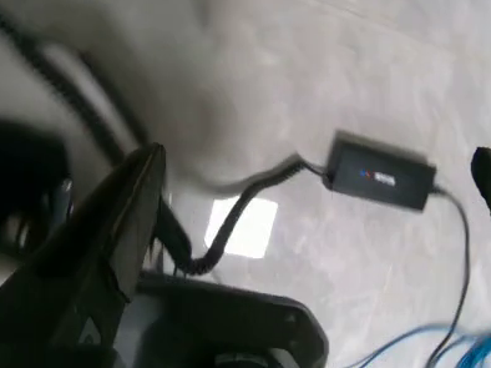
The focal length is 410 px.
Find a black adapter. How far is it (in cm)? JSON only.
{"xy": [374, 174], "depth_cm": 79.7}
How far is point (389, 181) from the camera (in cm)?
80.7
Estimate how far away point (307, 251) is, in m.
0.825
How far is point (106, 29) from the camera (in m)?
0.676
